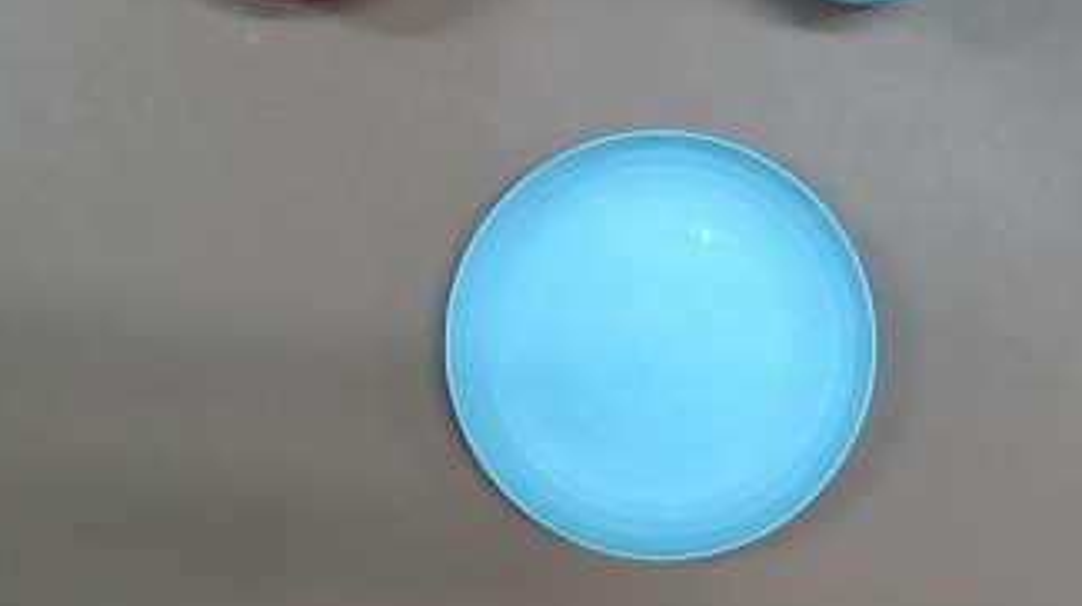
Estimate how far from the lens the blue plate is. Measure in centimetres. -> 61.6 cm
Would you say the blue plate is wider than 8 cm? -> yes
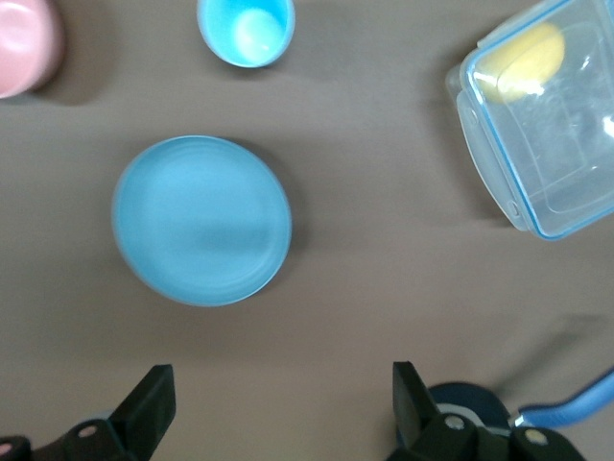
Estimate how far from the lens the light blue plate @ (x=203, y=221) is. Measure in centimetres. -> 44.0 cm
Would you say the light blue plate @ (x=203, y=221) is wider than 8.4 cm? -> yes
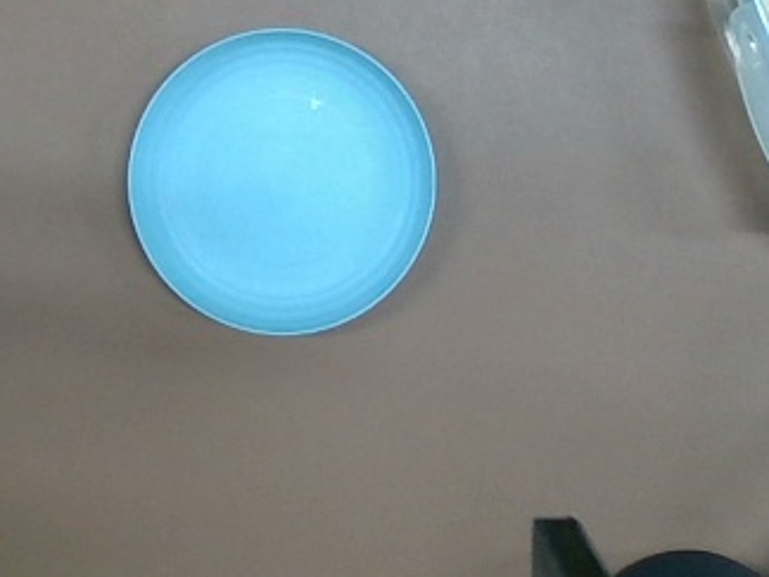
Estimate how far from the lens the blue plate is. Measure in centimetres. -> 61.5 cm
